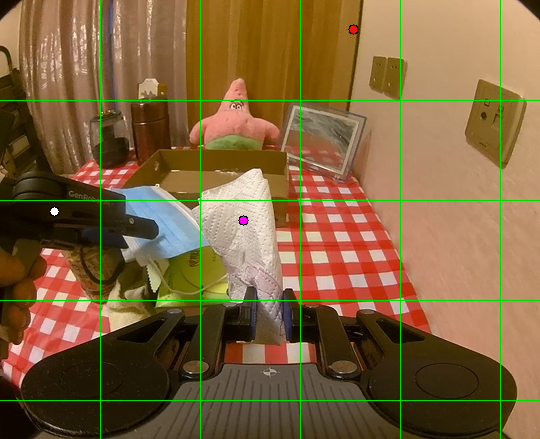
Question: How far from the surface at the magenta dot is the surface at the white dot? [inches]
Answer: 5.3 inches

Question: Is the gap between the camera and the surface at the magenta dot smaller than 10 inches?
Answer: yes

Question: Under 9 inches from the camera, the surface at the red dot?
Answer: no

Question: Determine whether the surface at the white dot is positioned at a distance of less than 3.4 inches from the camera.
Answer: no

